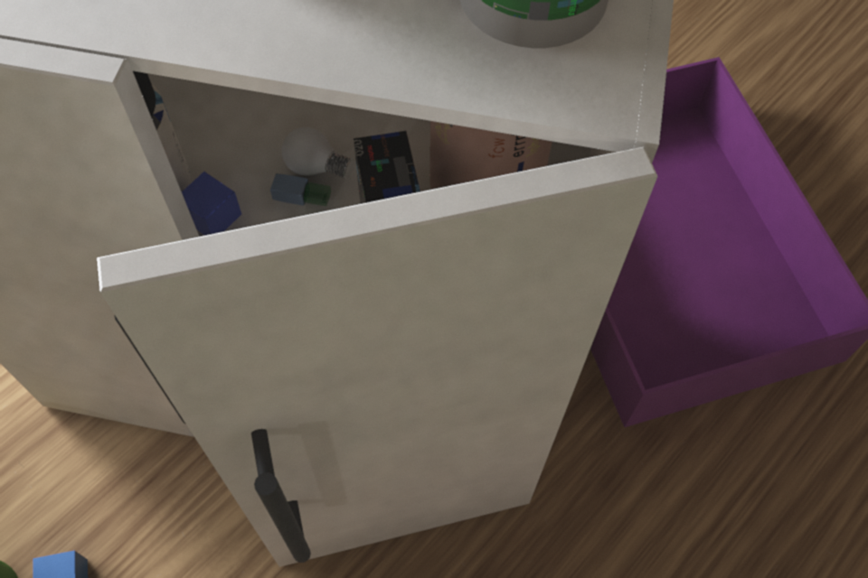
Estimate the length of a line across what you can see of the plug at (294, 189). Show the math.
Physical size ~ 3.7 cm
Endpoints: (272, 185), (329, 196)
Size in the image = sqrt((329 - 272)**2 + (196 - 185)**2) = 58 px
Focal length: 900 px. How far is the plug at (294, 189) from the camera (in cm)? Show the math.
Distance = focal length * physical size / size in the image = 900 * 3.7 / 58 = 57.4 cm
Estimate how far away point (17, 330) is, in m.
0.60
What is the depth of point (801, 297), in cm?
81.0
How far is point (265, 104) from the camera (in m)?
0.62
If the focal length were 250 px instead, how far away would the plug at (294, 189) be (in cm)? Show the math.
Distance = focal length * physical size / size in the image = 250 * 3.7 / 58 = 15.9 cm
